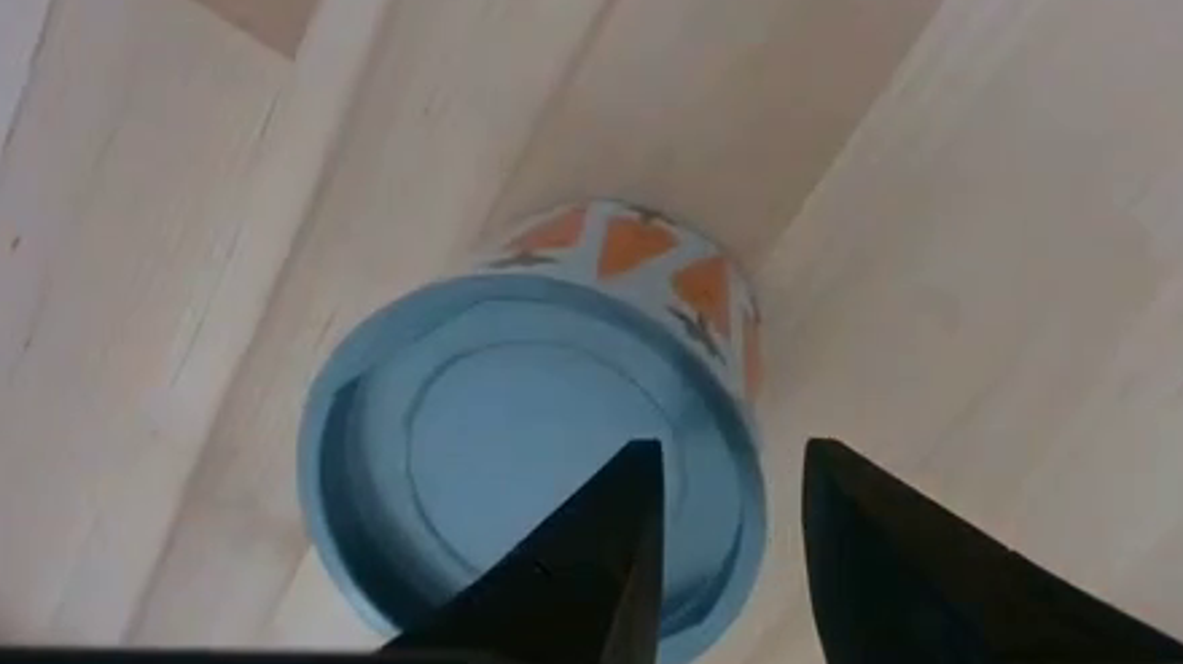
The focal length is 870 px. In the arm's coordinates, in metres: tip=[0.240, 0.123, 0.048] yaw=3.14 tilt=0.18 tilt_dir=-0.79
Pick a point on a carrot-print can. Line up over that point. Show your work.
Carrot-print can: at (533, 487)
Going straight down, the gripper lands at: (729, 465)
Gap right in the picture ~ -0.027 m
Gap up in the picture ~ -0.006 m
Picture right, in the arm's axes = (cos(yaw), sin(yaw)) = (cos(3.14), sin(3.14)) = (-1.000, 0.002)
Picture up, in the arm's axes = (-sin(yaw), cos(yaw)) = (-0.002, -1.000)
Move = gap right * picture right + gap up * picture up = -0.027 * (-1.000, 0.002) + (-0.006) * (-0.002, -1.000) = (0.027, 0.006) m
Target = tip + move = (0.240, 0.123) + (0.027, 0.006) = (0.267, 0.129) m
Length of the move = sqrt(0.027**2 + 0.006**2) = 0.028 m
Lined up already (within 0.02 m)? 0.028 >= 0.02, so no
